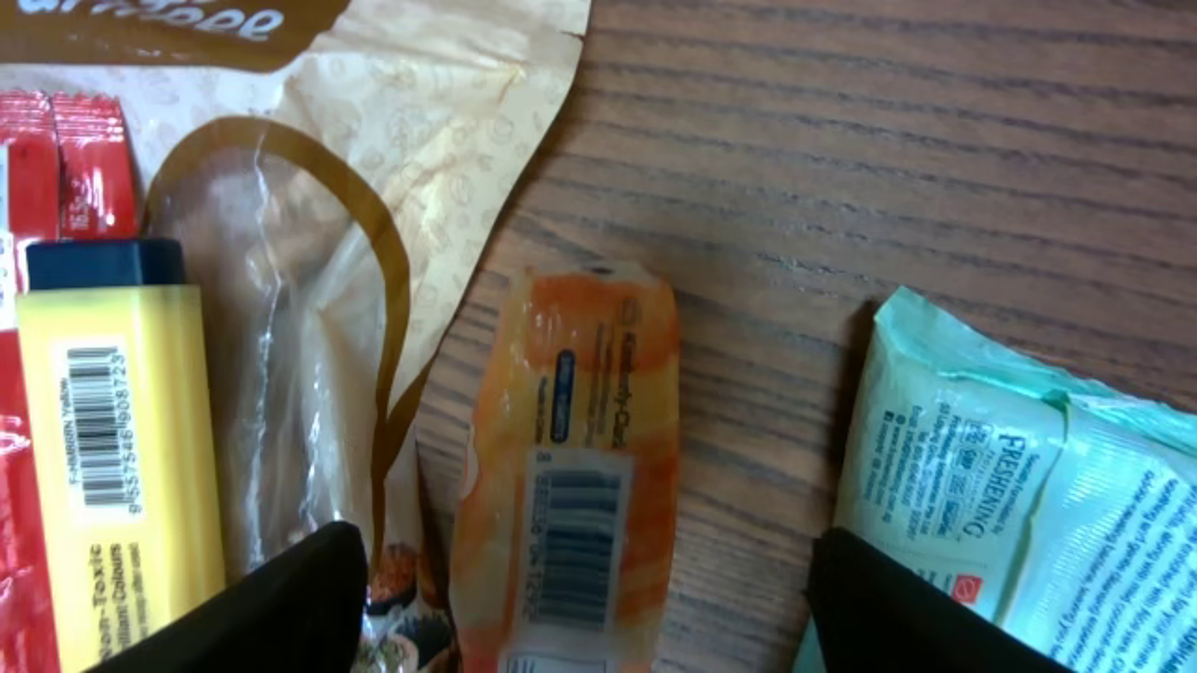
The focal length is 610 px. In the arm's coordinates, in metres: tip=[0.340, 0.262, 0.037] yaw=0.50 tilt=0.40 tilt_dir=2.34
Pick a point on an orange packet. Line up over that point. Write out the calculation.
Orange packet: at (567, 513)
Going straight down, the gripper lands at: (592, 556)
Error right in the image ~ -0.002 m
Error up in the image ~ 0.009 m
Image right, in the arm's axes = (cos(yaw), sin(yaw)) = (cos(0.50), sin(0.50)) = (0.878, 0.479)
Image up, in the arm's axes = (-sin(yaw), cos(yaw)) = (-0.479, 0.878)
Move = error right * image right + error up * image up = -0.002 * (0.878, 0.479) + 0.009 * (-0.479, 0.878) = (-0.006, 0.007) m
Goal = tip + move = (0.340, 0.262) + (-0.006, 0.007) = (0.334, 0.269) m
Distance to move = sqrt((-0.006)**2 + 0.007**2) = 0.009 m
Lined up already (within 0.02 m)? 0.009 < 0.02, so yes
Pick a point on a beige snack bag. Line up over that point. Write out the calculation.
Beige snack bag: at (339, 131)
Going straight down, the gripper lands at: (592, 556)
Error right in the image ~ -0.047 m
Error up in the image ~ 0.070 m
Image right, in the arm's axes = (cos(yaw), sin(yaw)) = (cos(0.50), sin(0.50)) = (0.878, 0.479)
Image up, in the arm's axes = (-sin(yaw), cos(yaw)) = (-0.479, 0.878)
Move = error right * image right + error up * image up = -0.047 * (0.878, 0.479) + 0.070 * (-0.479, 0.878) = (-0.075, 0.039) m
Goal = tip + move = (0.340, 0.262) + (-0.075, 0.039) = (0.265, 0.301) m
Distance to move = sqrt((-0.075)**2 + 0.039**2) = 0.085 m
Lined up already (within 0.02 m)? 0.085 >= 0.02, so no
